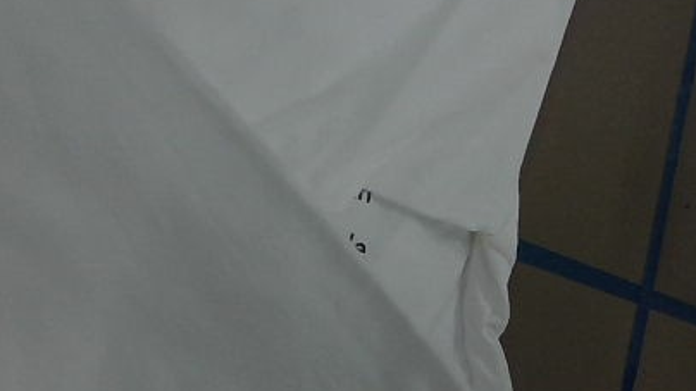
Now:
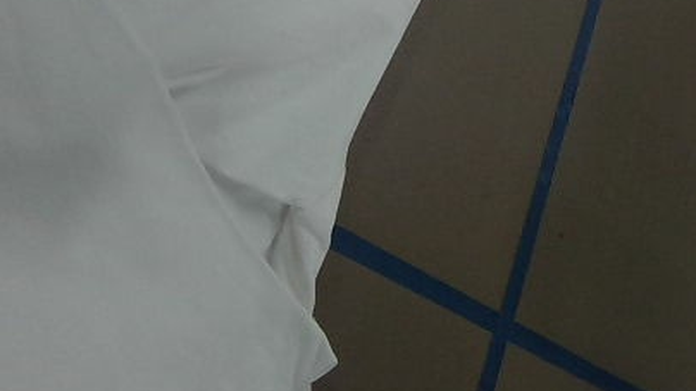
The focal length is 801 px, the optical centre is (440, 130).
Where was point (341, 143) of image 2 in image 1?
[514, 170]
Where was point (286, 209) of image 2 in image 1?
[474, 234]
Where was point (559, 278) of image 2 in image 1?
[687, 246]
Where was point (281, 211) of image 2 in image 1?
[470, 236]
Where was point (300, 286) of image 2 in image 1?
[494, 299]
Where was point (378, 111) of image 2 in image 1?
[536, 129]
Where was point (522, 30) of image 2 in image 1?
[647, 24]
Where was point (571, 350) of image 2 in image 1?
out of view
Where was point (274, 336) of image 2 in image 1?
[480, 344]
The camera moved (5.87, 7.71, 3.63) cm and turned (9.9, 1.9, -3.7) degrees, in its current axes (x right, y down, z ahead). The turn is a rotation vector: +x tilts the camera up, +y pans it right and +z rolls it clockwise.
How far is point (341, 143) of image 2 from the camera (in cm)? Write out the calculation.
Same point in image 1: (514, 170)
Lens distortion: small
With the camera's turn undone = (514, 170) rotated by (-9.9, -1.9, 3.7) degrees = (481, 315)
Disparity in y = 315 - 143 = 172 px
Pixels from centre = 315 - 130 = 185 px
Depth = (focal length * move down - pixels from centre * move ahead) / disparity = (801 * 7.71 - 185 * 3.63) / 172 = (6175.71 - 671.55) / 172 = 5504.16 / 172 = 32.0 cm
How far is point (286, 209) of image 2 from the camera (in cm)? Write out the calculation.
Same point in image 1: (474, 234)
Lens distortion: small
With the camera's turn undone = (474, 234) rotated by (-9.9, -1.9, 3.7) degrees = (437, 380)
Disparity in y = 380 - 209 = 171 px
Pixels from centre = 380 - 130 = 250 px
Depth = (focal length * move down - pixels from centre * move ahead) / disparity = (801 * 7.71 - 250 * 3.63) / 171 = (6175.71 - 907.5) / 171 = 5268.21 / 171 = 30.8 cm
